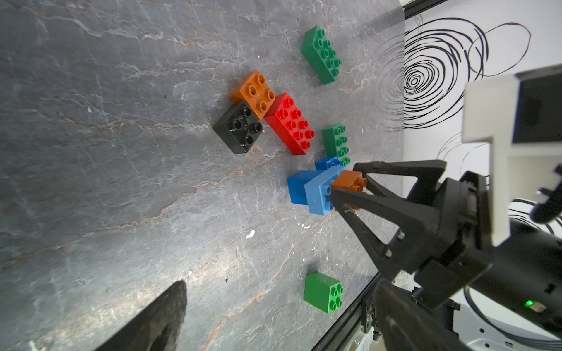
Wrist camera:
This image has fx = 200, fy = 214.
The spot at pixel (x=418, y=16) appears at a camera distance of 65 cm.
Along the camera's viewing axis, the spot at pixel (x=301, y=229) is 27 cm out.
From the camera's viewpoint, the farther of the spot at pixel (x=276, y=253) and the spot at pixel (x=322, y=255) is the spot at pixel (x=322, y=255).
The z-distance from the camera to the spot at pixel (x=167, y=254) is 15 cm.
